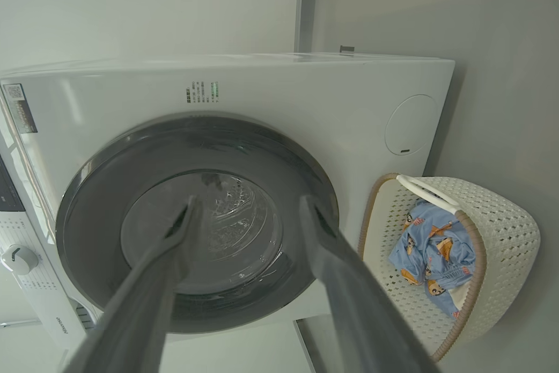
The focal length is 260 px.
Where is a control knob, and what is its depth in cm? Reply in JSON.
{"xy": [20, 258], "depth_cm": 43.3}
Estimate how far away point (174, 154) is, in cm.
36.3
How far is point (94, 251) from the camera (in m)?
0.42
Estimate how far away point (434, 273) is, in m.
0.45
